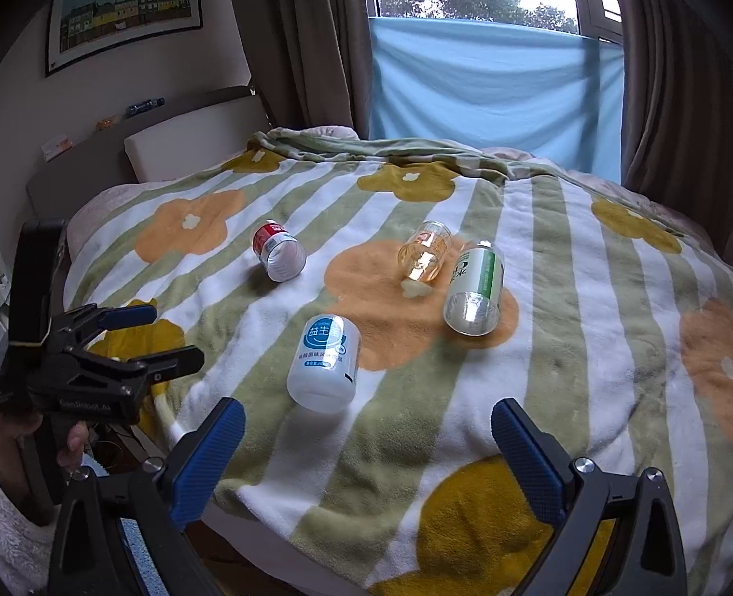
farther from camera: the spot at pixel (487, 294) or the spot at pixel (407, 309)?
spot at pixel (407, 309)

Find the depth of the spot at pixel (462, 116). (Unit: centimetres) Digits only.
101.5

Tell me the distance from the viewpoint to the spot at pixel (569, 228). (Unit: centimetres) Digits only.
44.9

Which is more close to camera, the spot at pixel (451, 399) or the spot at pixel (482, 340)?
spot at pixel (451, 399)

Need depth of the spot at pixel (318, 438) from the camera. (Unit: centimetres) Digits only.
24.1

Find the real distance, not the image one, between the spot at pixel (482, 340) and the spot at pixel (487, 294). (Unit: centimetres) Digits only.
5.8

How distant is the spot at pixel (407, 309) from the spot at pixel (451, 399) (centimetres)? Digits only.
14.0

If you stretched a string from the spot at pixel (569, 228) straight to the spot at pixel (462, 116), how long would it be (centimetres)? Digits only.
84.1

